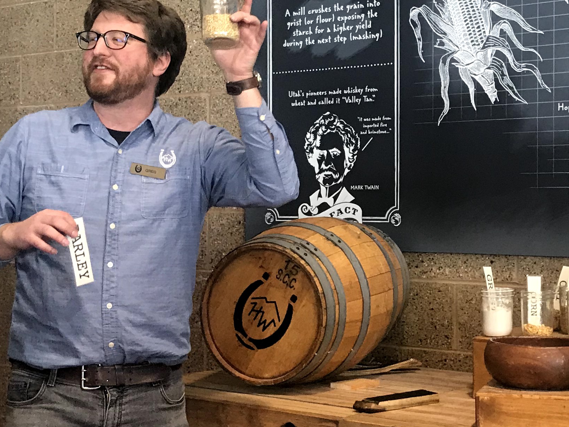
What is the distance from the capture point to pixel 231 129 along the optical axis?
385cm

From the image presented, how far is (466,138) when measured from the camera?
321 cm

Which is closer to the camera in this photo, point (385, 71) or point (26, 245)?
point (26, 245)

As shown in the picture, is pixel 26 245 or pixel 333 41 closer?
pixel 26 245

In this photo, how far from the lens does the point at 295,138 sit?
3655mm

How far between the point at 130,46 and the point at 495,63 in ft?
3.56

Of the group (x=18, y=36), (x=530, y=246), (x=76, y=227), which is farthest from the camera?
(x=18, y=36)

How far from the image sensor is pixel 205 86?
13.0ft

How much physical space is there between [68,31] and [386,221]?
5.82ft

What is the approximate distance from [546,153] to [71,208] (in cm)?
133

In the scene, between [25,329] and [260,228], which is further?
[260,228]

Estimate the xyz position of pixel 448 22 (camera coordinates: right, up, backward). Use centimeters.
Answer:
(51, 59, -325)

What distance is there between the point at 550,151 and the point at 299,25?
1.04m

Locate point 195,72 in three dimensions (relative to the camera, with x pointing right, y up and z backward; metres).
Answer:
(-0.32, 0.52, -3.99)

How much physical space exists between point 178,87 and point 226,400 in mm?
1592

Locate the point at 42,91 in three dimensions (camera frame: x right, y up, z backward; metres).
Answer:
(-0.99, 0.51, -4.57)

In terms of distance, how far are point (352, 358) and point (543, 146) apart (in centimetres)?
83

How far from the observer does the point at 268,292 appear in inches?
111

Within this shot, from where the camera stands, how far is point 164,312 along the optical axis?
2719mm

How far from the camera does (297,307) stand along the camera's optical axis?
109 inches

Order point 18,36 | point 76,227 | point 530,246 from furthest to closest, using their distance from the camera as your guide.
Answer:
point 18,36 → point 530,246 → point 76,227

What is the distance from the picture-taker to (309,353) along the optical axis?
271 cm

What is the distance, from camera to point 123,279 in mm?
2678
